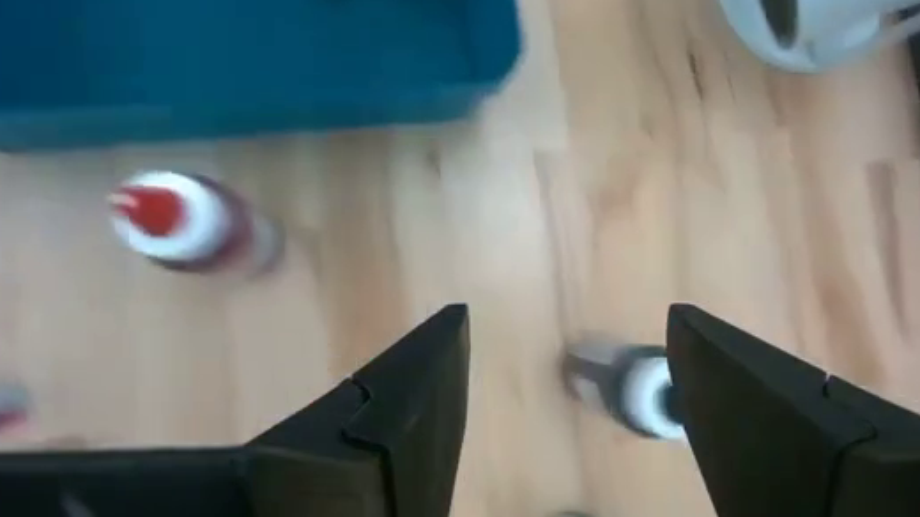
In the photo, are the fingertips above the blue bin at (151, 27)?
No.
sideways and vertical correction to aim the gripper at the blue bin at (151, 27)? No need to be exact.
Left by 190 mm; up by 48 mm.
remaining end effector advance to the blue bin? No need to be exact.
201 mm.
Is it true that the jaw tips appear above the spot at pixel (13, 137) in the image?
No.
